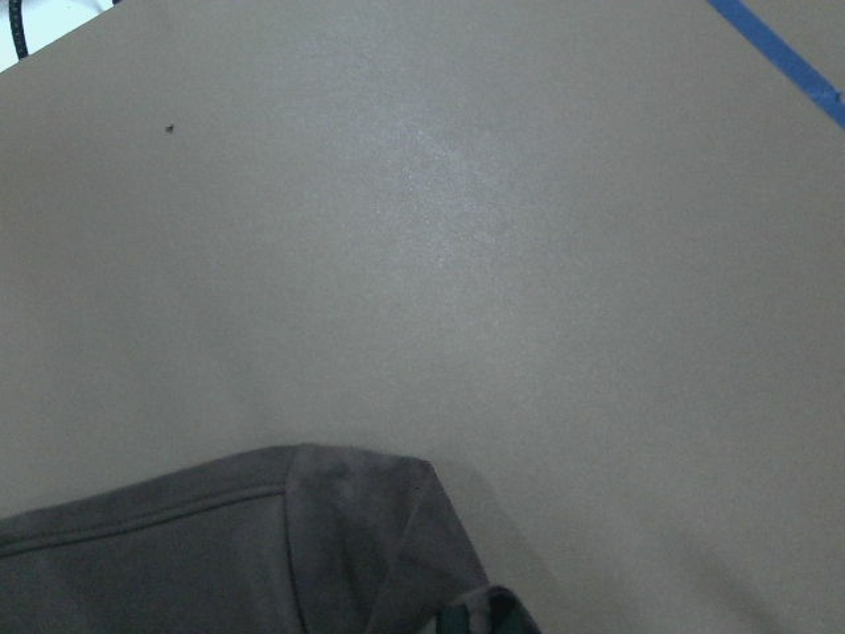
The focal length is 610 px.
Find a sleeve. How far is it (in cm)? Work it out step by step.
Location: (383, 554)
Opposite edges: (289, 539), (468, 539)
Apparent size = 468 - 289 = 179 px
True size ≈ 5.9 cm
Distance = focal length · true size / apparent size = 610 · 5.9 / 179 = 20.1 cm
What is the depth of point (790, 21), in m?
0.24
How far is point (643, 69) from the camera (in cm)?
24.4
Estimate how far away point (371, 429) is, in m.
0.21
